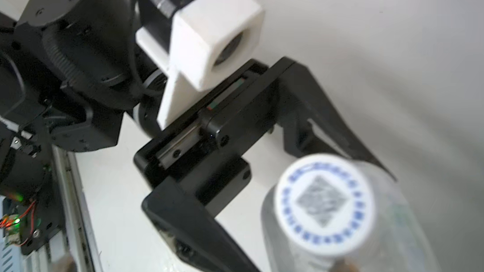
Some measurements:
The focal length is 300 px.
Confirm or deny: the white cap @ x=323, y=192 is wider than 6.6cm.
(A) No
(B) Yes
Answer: (A)
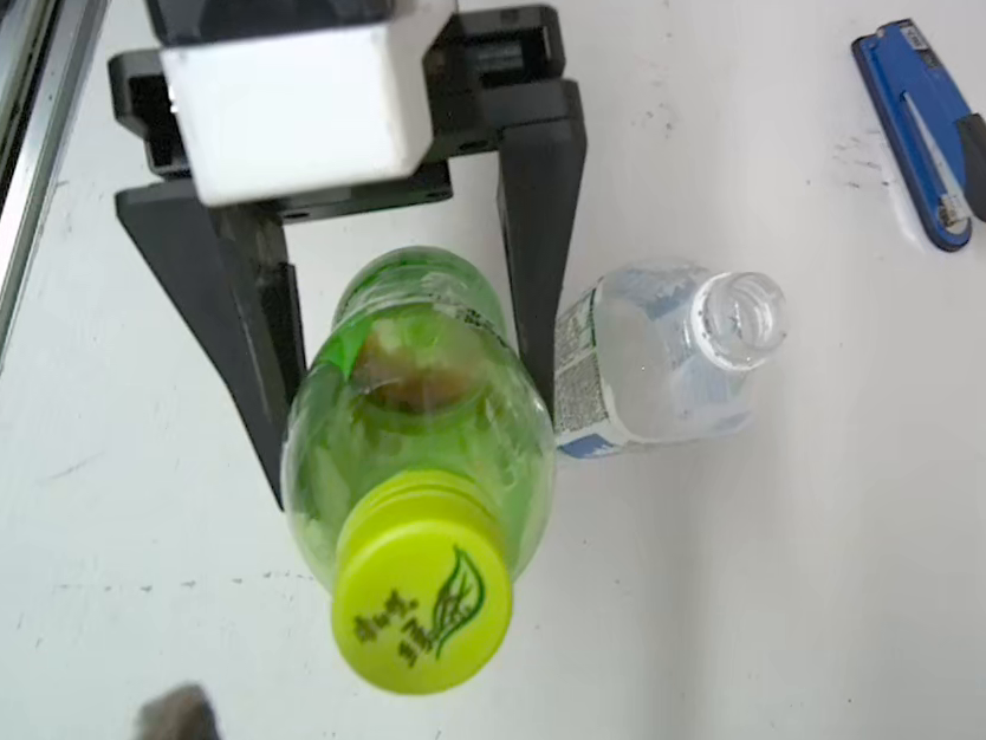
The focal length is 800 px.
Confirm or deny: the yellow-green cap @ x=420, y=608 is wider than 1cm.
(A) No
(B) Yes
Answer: (B)
